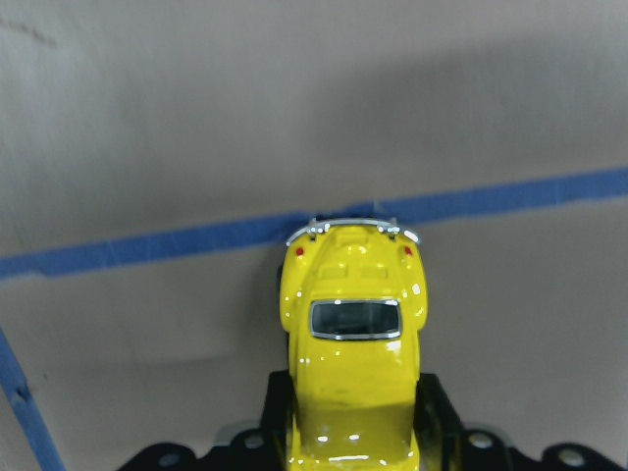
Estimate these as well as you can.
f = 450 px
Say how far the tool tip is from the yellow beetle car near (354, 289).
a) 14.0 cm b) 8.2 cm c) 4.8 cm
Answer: c
